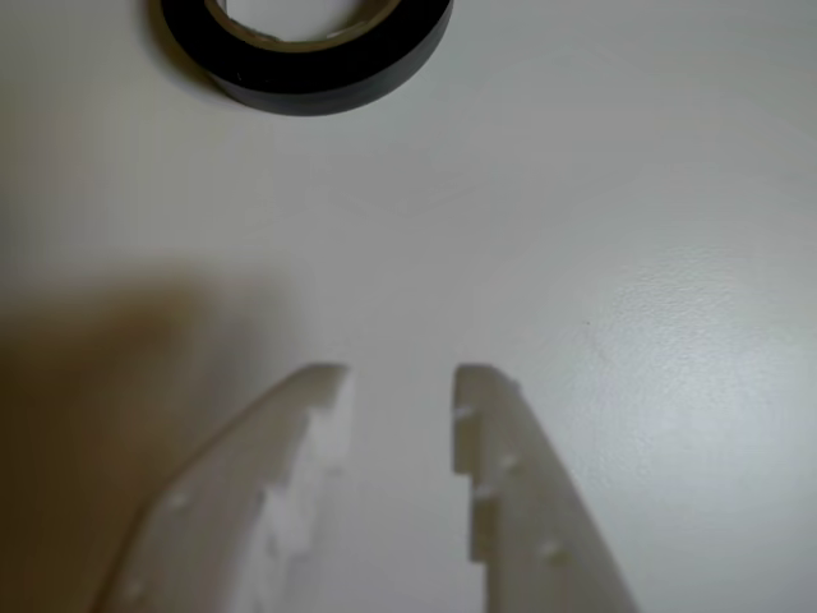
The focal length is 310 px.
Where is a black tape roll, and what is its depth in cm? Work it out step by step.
Pixel: (310, 58)
Opposite edges: (190, 58), (428, 58)
Apparent size = 428 - 190 = 238 px
Real size ≈ 11.4 cm
Distance = focal length * real size / apparent size = 310 * 11.4 / 238 = 14.8 cm
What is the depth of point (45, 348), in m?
0.150
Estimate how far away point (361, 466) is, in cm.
14.3
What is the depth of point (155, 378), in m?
0.148
